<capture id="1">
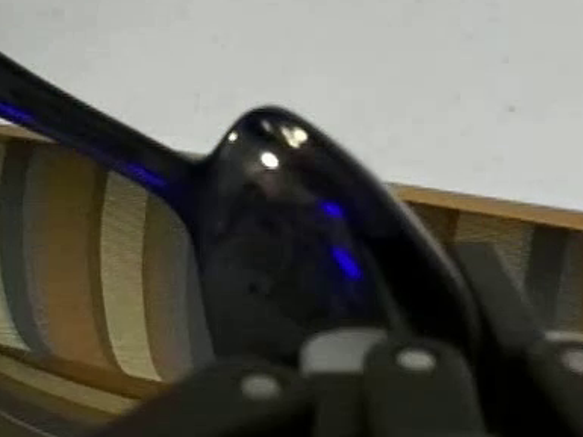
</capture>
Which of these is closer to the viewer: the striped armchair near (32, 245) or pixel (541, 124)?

pixel (541, 124)

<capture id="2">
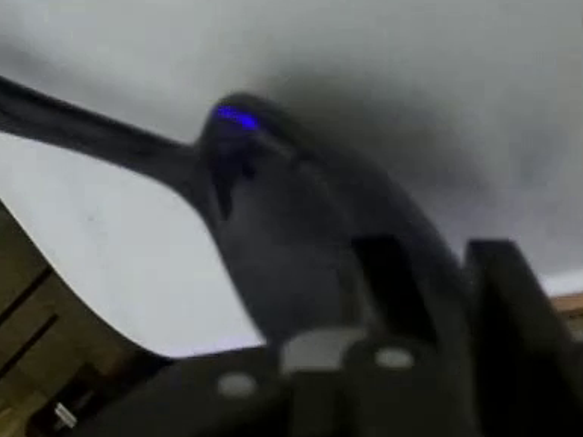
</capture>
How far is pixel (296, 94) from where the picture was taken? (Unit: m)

0.184 m

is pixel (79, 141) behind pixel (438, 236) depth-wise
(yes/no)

yes

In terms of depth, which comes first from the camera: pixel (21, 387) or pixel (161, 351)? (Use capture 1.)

pixel (161, 351)

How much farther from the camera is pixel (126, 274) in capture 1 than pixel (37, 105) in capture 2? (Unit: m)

0.165 m

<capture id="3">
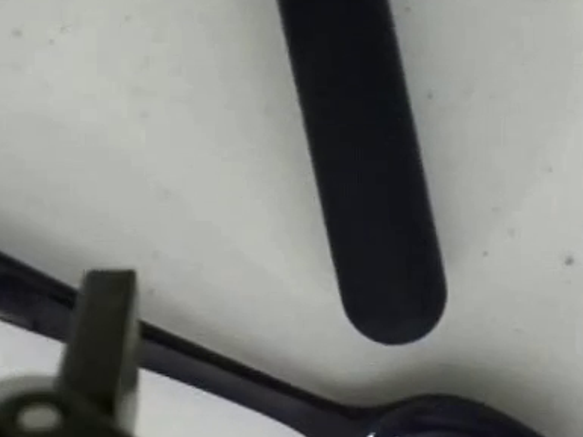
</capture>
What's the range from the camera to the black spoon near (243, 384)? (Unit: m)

0.280 m

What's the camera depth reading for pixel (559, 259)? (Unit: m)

0.260 m

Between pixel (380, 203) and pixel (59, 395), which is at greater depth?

pixel (380, 203)

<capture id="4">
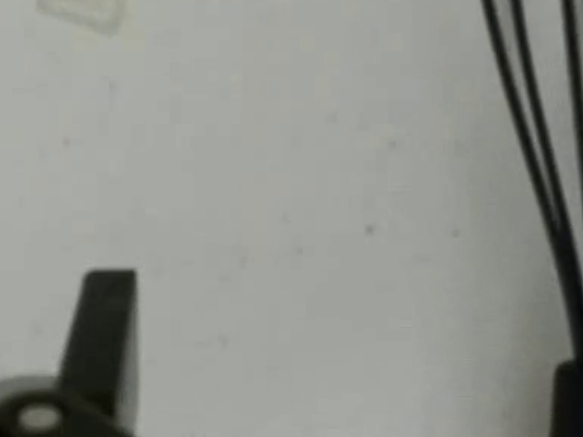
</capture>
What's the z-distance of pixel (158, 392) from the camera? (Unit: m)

0.215 m

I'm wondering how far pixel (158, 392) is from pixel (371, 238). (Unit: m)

0.051 m

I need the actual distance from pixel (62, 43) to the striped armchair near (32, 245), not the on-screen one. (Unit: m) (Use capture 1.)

0.131 m

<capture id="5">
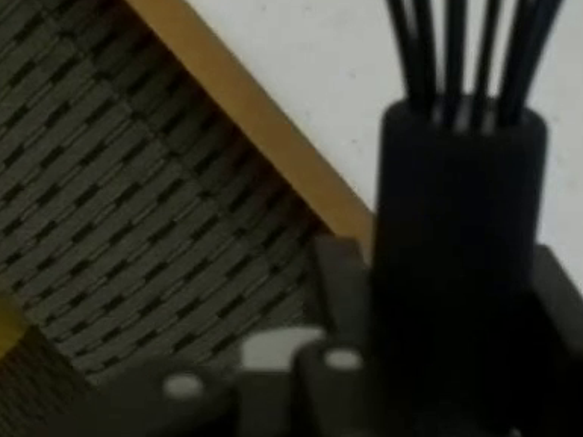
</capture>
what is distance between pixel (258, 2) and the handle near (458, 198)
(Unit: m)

0.137 m

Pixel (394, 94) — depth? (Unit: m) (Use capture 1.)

0.299 m

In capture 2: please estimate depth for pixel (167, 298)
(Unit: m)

0.286 m

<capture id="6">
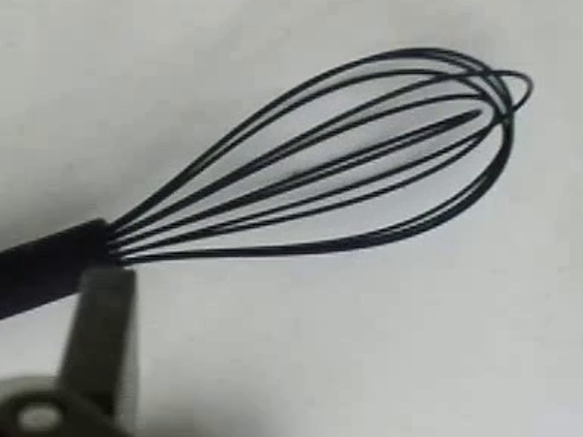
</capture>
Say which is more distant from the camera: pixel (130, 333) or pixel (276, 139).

pixel (276, 139)

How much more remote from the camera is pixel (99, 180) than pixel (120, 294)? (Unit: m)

0.236 m

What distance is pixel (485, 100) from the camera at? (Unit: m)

0.385 m

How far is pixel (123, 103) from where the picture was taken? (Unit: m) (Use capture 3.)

0.262 m

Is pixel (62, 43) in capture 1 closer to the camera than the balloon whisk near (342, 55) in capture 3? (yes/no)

no

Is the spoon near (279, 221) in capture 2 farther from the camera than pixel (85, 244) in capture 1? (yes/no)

no

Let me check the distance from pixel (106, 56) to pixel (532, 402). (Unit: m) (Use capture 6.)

0.209 m

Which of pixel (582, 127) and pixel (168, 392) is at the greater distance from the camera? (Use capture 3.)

pixel (168, 392)

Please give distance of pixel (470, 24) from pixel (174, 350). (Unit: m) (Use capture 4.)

0.084 m

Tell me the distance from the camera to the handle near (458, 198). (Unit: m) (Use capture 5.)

0.145 m

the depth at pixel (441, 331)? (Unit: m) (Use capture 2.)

0.156 m

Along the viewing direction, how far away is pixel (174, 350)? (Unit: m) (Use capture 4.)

0.214 m

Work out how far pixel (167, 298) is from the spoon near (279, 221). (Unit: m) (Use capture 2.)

0.118 m

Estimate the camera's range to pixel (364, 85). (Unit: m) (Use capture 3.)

0.231 m

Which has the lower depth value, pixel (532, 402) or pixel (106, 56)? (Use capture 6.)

pixel (106, 56)

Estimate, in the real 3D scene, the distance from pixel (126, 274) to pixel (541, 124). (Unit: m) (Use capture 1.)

0.189 m

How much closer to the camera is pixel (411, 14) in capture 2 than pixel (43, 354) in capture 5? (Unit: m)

0.543 m

